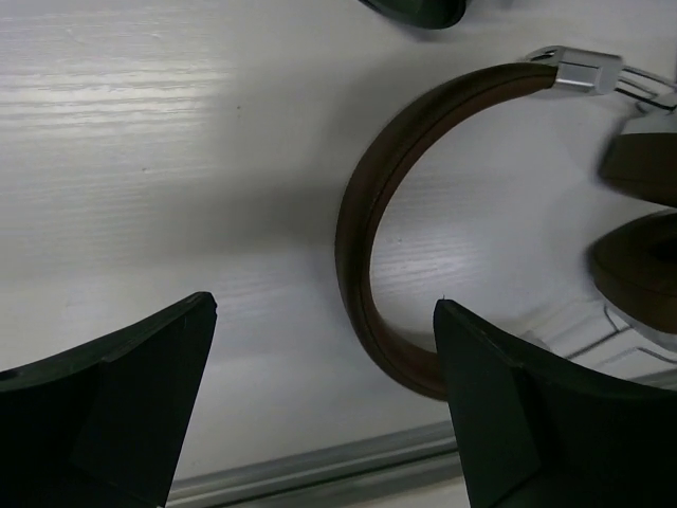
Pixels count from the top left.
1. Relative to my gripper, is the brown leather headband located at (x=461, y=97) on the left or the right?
right
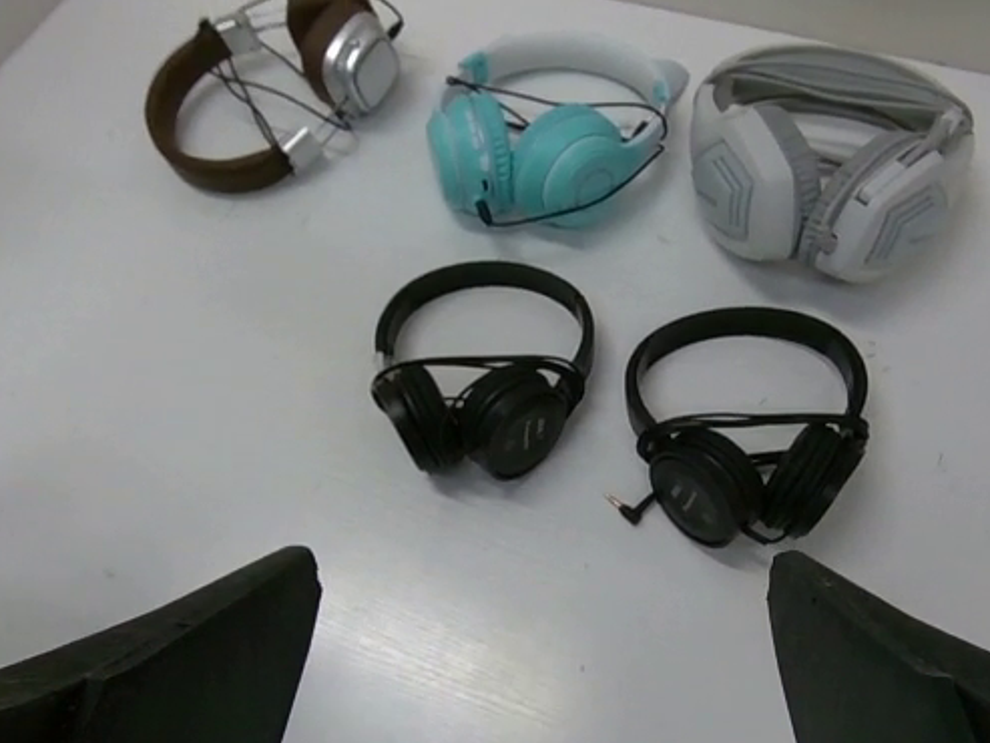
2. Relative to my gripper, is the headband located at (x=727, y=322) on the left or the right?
right
